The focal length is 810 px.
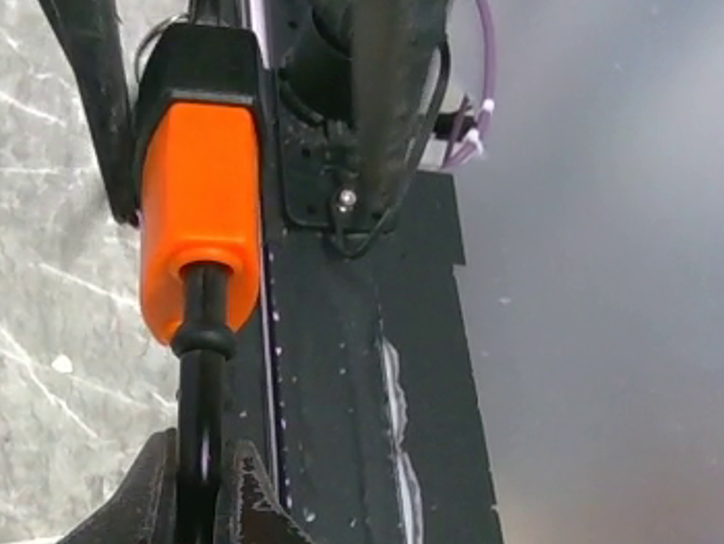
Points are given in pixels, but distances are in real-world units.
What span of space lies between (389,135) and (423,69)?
13 millimetres

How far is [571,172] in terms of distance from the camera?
575 millimetres

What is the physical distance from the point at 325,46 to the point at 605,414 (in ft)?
0.870

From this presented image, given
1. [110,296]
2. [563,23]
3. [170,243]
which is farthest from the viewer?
[563,23]

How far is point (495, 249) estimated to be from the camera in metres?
0.520

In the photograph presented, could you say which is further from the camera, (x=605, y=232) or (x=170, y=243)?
(x=605, y=232)

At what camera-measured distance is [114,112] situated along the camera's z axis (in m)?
0.144

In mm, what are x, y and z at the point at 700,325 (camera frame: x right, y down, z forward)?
(214, 36, 551)

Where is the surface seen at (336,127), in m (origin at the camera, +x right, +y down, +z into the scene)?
(-0.017, -0.087, 0.506)

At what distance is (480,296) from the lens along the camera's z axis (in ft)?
1.635

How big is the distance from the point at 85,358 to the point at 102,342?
0.042 ft

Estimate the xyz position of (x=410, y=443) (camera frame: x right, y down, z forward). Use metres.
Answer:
(0.026, 0.092, 0.435)

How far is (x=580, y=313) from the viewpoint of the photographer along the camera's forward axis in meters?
0.520

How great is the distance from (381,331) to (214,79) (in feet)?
1.099

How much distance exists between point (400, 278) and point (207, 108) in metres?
0.355

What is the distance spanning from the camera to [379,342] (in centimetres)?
45.9

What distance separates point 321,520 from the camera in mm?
400

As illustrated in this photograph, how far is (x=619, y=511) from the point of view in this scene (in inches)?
18.19

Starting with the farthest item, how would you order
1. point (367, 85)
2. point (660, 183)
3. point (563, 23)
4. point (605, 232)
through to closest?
point (563, 23) → point (660, 183) → point (605, 232) → point (367, 85)

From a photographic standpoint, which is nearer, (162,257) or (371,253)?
(162,257)

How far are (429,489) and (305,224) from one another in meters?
0.163

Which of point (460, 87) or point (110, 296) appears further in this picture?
point (460, 87)

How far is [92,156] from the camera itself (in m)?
0.455
